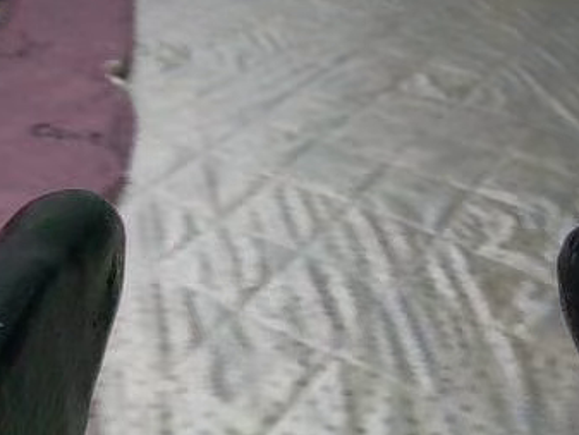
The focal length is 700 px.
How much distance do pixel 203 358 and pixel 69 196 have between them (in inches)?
19.15

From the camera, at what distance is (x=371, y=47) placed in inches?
41.64

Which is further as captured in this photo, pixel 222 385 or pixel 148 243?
pixel 148 243

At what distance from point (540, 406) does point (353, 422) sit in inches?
5.76

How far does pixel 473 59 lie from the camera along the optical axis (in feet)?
3.397

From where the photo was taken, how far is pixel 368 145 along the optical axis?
2.717 feet

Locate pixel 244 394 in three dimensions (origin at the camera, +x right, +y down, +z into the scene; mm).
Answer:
(-34, 135, 540)

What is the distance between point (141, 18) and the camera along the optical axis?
3.661 feet

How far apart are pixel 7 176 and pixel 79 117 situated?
12.7 cm

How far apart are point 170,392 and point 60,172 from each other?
0.295 m

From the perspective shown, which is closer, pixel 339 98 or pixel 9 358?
pixel 9 358

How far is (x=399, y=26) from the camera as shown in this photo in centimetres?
112.5

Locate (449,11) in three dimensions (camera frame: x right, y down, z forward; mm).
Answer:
(276, -357, 1193)

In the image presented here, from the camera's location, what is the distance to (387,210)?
0.729 meters

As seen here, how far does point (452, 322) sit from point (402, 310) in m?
0.044

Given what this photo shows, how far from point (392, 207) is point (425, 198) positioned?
42mm

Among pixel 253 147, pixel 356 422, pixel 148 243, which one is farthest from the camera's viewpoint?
pixel 253 147

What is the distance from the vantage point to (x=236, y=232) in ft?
2.272

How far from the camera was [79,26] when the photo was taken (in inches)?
39.68

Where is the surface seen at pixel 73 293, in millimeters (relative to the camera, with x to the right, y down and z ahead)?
(-25, 9, 82)

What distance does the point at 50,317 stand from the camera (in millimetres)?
74

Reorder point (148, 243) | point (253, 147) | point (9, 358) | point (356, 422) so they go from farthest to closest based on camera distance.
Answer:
point (253, 147) → point (148, 243) → point (356, 422) → point (9, 358)

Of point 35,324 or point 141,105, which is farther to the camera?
point 141,105
